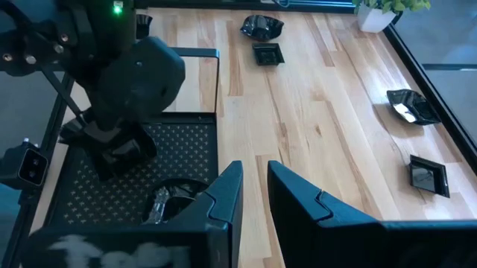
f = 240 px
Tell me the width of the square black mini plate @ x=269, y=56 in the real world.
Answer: The breadth of the square black mini plate @ x=269, y=56 is about 5.9 cm.
